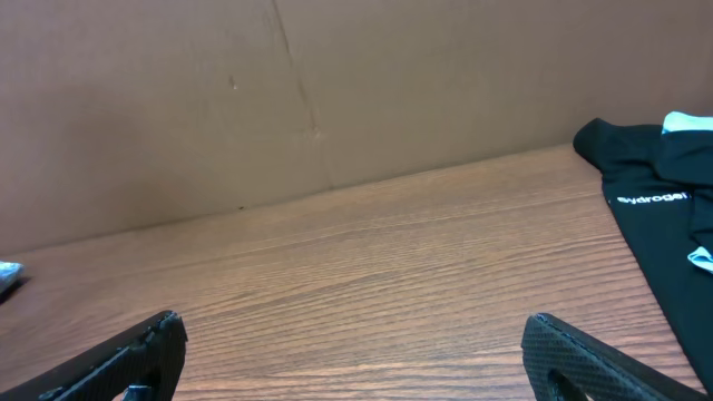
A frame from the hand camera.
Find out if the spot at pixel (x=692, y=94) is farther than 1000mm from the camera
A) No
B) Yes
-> A) No
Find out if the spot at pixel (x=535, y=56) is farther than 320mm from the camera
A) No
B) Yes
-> B) Yes
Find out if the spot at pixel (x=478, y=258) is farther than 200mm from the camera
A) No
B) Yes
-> B) Yes
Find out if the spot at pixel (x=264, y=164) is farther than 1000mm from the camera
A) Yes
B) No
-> B) No
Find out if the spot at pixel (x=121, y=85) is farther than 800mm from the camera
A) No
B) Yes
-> A) No
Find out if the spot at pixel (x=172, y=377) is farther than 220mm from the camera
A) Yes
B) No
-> B) No
